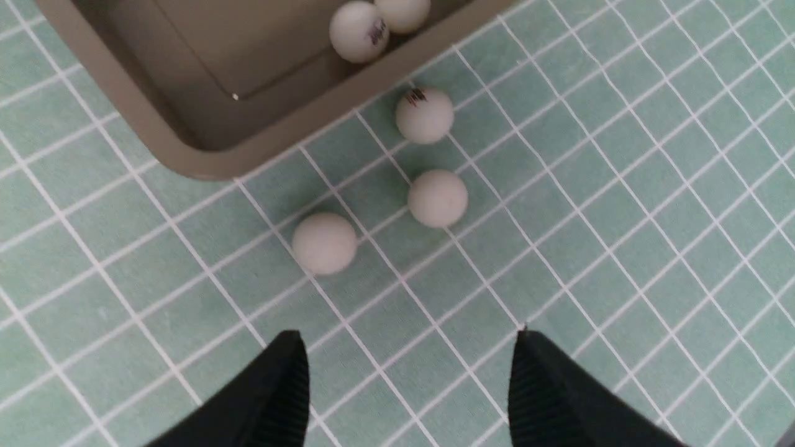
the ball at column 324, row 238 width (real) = 1.5 inches
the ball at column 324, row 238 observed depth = 13.0 inches
